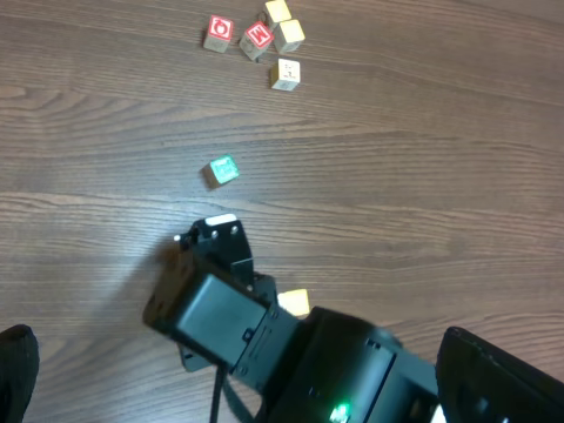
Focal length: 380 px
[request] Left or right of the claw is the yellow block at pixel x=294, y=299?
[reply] Easy: right.
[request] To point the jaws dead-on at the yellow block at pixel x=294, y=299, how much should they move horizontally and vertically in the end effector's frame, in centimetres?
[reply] Go 7.6 centimetres to the right and 22.7 centimetres down.
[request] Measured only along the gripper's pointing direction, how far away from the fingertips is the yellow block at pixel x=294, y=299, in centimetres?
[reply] Still 30.0 centimetres.
